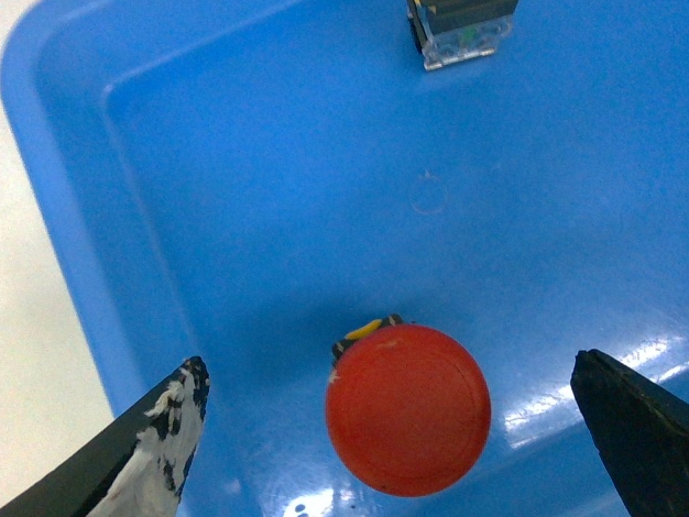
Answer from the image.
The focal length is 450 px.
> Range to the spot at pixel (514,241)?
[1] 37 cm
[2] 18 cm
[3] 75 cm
[2]
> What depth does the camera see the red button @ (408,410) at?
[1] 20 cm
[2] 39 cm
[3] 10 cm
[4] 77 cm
[3]
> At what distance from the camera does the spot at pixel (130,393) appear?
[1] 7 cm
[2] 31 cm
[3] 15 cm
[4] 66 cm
[3]
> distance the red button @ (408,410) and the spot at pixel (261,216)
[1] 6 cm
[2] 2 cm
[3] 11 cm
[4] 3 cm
[3]
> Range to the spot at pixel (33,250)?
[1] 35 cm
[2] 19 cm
[2]
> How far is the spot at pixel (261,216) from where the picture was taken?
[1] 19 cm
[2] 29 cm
[1]
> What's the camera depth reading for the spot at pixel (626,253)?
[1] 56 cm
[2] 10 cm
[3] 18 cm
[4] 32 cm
[3]
